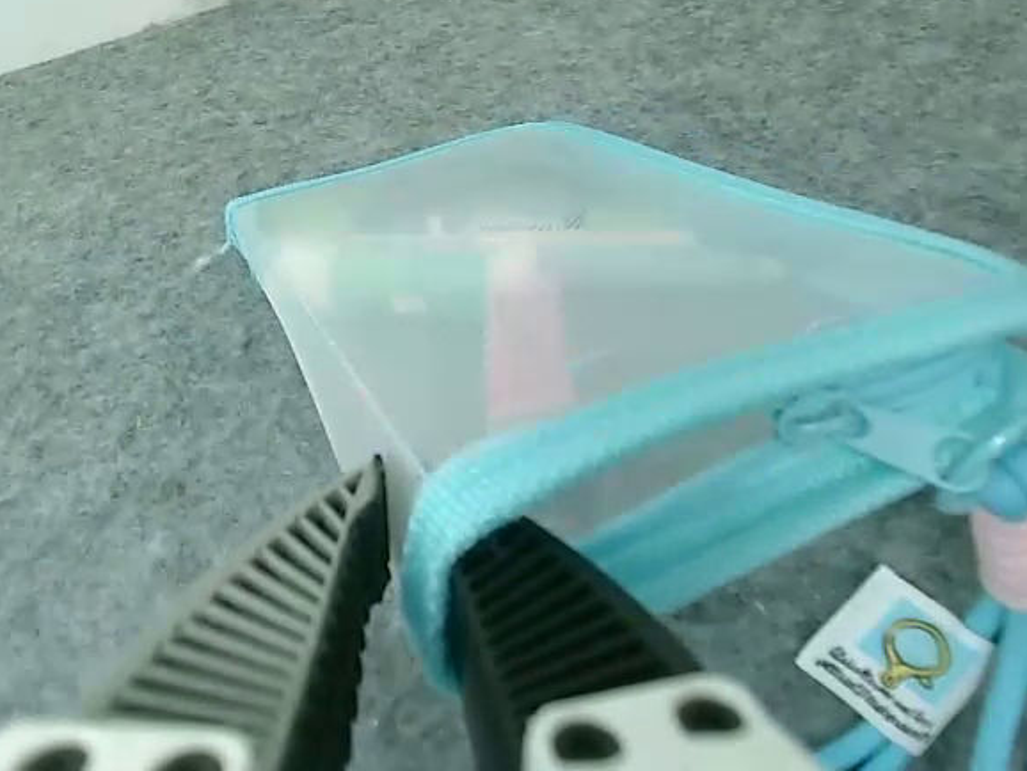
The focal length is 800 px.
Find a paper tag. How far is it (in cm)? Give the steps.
Pixel: (896, 656)
Edge pixels: (856, 710), (939, 606)
Span in the image = sqrt((939 - 856)^2 + (710 - 606)^2) = 133 px
Real span ≈ 2.9 cm
Distance from the camera = focal length * real span / span in the image = 800 * 2.9 / 133 = 17.4 cm
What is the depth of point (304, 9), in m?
0.34
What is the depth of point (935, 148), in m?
0.24
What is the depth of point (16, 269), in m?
0.27
